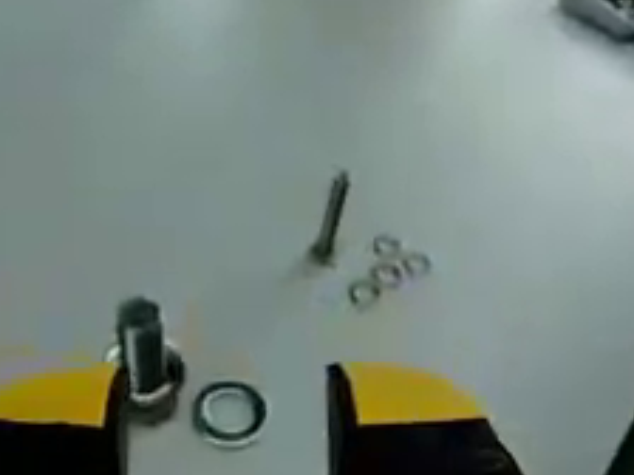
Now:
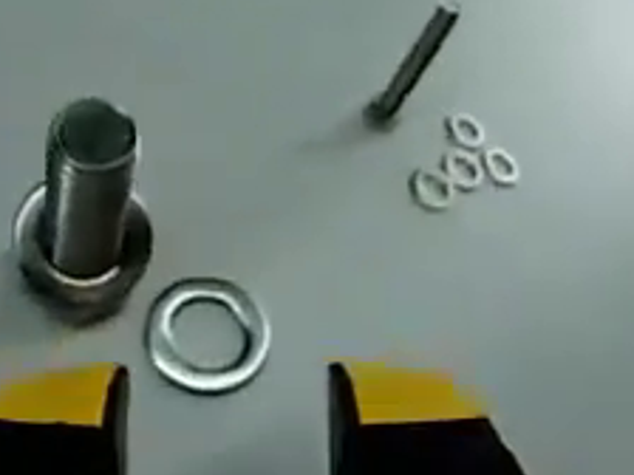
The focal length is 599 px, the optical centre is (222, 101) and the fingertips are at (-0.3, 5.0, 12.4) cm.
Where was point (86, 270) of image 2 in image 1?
[148, 388]
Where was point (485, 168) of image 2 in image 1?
[407, 268]
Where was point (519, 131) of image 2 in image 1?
[434, 231]
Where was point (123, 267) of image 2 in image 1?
[169, 383]
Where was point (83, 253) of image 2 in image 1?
[145, 378]
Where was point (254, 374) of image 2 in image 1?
[264, 432]
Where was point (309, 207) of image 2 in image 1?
[281, 325]
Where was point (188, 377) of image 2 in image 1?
[220, 440]
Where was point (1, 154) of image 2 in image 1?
[38, 333]
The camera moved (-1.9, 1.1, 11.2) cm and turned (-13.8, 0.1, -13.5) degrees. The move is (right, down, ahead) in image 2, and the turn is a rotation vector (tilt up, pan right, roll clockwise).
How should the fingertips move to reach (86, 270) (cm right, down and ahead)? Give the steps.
Same point in image 1: (148, 388)
Lens distortion: too large to triangulate
Estimated depth ≈ 14.5 cm
Right of the camera ≈ -3.4 cm
Down from the camera ≈ 4.3 cm
Offset = (right, down, depth) - fingertips = (-3.4, 4.3, 14.5) - (-0.3, 5.0, 12.4) = (-3.1, -0.7, 2.1) cm
Would the fingertips close on that exact spot? no
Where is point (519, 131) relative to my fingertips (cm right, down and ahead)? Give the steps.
Same point in image 1: (434, 231)
Lens distortion: too large to triangulate
Estimated depth ≈ 25.9 cm
Right of the camera ≈ 14.1 cm
Down from the camera ≈ 1.4 cm
Offset = (right, down, depth) - fingertips = (14.1, 1.4, 25.9) - (-0.3, 5.0, 12.4) = (14.4, -3.6, 13.5) cm
Would the fingertips close on that exact spot? no
